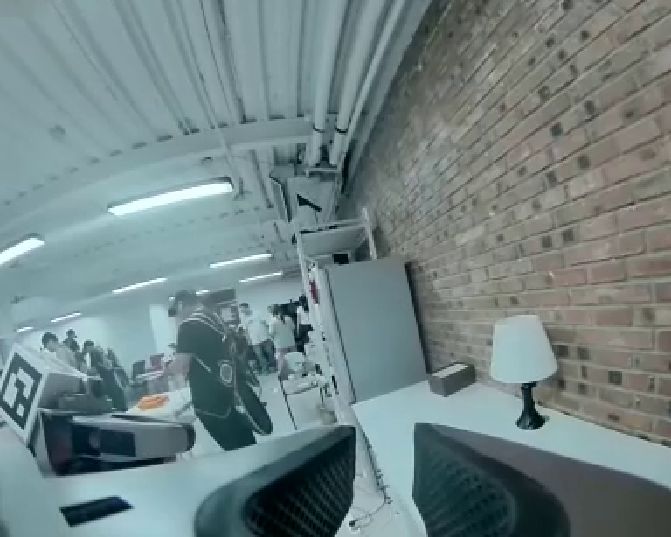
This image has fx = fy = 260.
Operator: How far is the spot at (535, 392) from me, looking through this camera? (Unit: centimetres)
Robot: 72.2 centimetres.
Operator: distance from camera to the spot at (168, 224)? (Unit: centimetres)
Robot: 382.7 centimetres.
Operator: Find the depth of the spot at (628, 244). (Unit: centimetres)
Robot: 39.1 centimetres.
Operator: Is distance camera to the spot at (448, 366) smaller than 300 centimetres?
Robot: Yes.
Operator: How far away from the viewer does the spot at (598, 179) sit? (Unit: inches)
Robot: 17.6 inches.
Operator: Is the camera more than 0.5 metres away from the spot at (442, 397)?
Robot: Yes.
